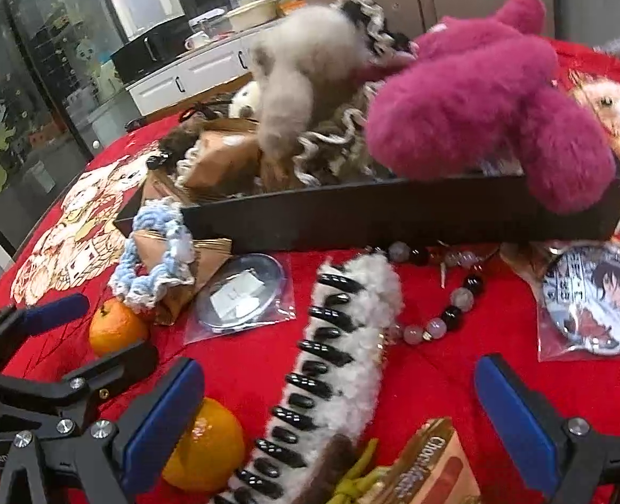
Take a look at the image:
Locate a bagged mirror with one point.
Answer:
(243, 300)

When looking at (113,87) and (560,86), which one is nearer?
(560,86)

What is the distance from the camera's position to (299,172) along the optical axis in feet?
0.490

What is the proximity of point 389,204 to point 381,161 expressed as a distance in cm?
4.3

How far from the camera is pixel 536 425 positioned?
0.058 metres

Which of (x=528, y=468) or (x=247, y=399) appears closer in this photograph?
(x=528, y=468)

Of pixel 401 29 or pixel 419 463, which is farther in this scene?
pixel 401 29

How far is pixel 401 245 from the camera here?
154mm

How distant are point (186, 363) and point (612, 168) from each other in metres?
0.165

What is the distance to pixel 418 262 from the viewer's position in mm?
147

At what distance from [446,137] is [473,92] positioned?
0.062 ft

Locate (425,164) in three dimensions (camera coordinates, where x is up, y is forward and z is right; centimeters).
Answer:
(2.6, 8.9, 3.3)

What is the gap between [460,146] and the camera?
84 millimetres

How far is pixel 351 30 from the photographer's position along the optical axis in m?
0.136

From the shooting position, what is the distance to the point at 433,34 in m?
0.160

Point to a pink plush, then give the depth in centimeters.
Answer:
[488, 108], 8.0 centimeters

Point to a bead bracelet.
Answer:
(435, 300)

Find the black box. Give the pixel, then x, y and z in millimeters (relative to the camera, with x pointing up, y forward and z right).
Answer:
(403, 212), at (18, 142, 41)

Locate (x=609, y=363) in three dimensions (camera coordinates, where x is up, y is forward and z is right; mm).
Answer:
(-43, 82, 115)

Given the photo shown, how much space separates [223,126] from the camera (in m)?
0.177

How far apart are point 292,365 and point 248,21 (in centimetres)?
185.2

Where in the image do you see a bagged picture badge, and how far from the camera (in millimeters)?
[595,310], 94 millimeters
